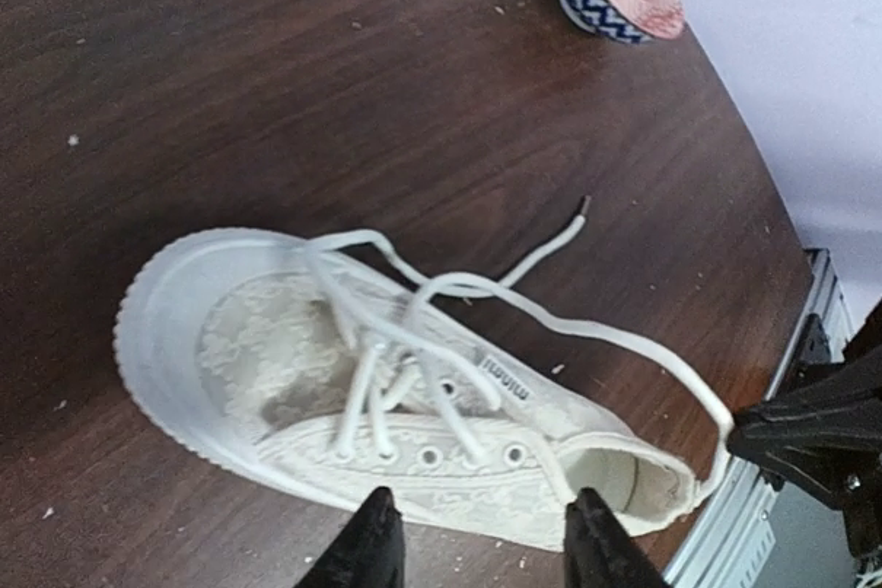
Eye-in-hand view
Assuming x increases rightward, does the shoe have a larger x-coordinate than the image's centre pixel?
no
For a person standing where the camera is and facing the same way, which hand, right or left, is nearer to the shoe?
left
